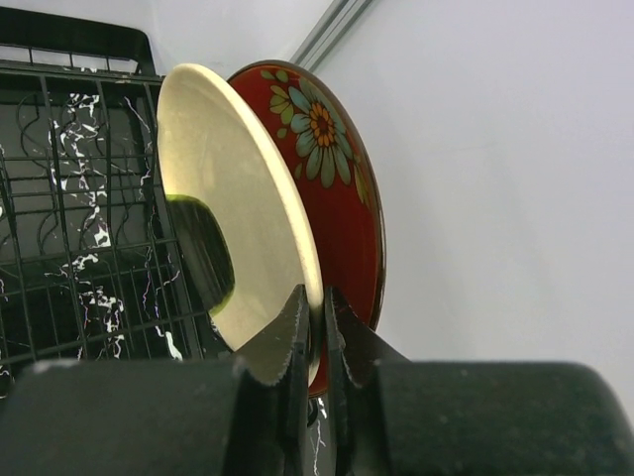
Operator: Someone wants to drag the cream plate at [221, 159] to the dish rack at [95, 280]. Do they drag it right or left in the picture?
A: right
B: left
Robot: B
Operator: Up or down in the image: which way must the cream plate at [221, 159] move to reach the dish rack at [95, 280]?
A: up
B: down
Robot: B
Operator: The cream plate at [221, 159] is staying where it is; to get the dish rack at [95, 280] there, must it go farther from the camera or closer to it?
A: farther
B: closer
Robot: B
